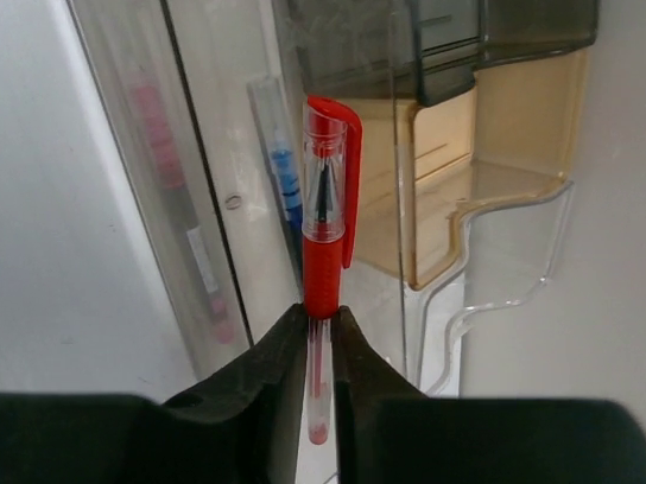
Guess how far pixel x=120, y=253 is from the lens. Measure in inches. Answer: 6.8
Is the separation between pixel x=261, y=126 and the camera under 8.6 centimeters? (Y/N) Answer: N.
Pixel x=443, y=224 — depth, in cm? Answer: 24.7
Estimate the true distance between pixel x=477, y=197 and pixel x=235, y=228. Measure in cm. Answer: 18.6
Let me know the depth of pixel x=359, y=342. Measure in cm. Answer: 10.8
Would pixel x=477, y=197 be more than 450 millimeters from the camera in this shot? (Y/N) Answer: N.
